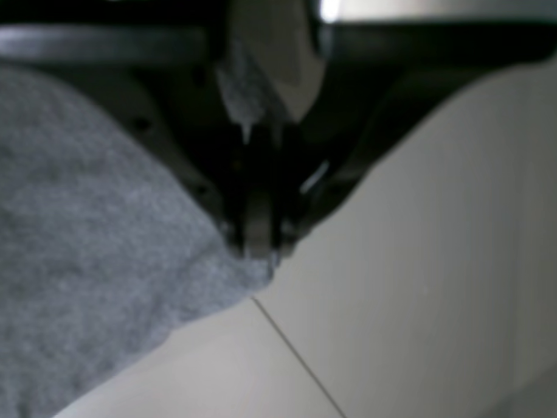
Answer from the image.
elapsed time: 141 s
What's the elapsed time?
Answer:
141 s
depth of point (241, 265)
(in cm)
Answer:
22.2 centimeters
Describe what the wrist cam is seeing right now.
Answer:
A dark gripper reaches in from the top, out of focus, with its tips close together near the middle of the view. Grey fabric covers the left side, and a pale, smooth surface with a thin dark line shows on the right. The image is quite blurry overall.
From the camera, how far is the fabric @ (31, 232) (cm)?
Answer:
20.6 centimeters
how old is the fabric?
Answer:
Can't tell from a photo.
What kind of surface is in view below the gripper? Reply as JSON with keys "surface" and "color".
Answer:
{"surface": "smooth, with a thin dark seam line", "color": "off-white"}
